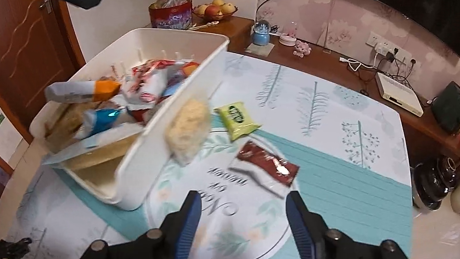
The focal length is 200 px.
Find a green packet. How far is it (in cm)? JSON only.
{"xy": [239, 117], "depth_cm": 30.2}
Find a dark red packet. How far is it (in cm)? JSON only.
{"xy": [266, 167], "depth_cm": 26.1}
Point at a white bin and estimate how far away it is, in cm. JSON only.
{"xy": [134, 156], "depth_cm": 17.8}
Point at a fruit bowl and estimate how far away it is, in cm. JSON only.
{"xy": [215, 9], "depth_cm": 90.0}
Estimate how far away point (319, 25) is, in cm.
104.2
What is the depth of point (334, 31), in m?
1.027
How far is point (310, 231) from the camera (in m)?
0.078
